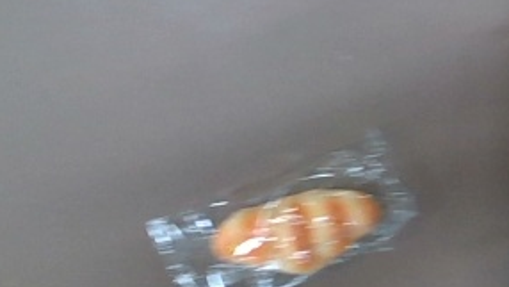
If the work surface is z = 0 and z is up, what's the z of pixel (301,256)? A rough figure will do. 0.04 metres
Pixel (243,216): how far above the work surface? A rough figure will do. 0.02 metres
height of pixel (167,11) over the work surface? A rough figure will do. 0.00 metres
